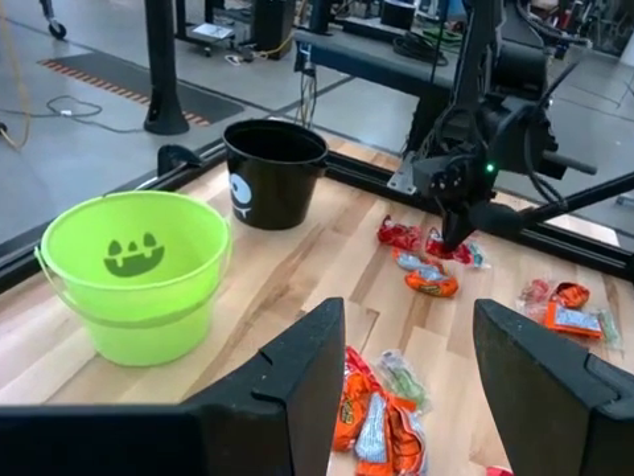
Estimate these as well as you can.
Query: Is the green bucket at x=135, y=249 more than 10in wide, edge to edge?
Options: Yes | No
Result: No
